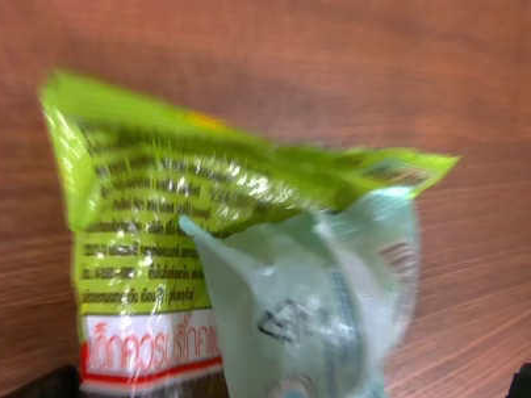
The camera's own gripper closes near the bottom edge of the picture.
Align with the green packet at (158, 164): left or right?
The green packet at (158, 164)? left.
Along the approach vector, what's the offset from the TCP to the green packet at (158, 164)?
The green packet at (158, 164) is 0.8 inches ahead.
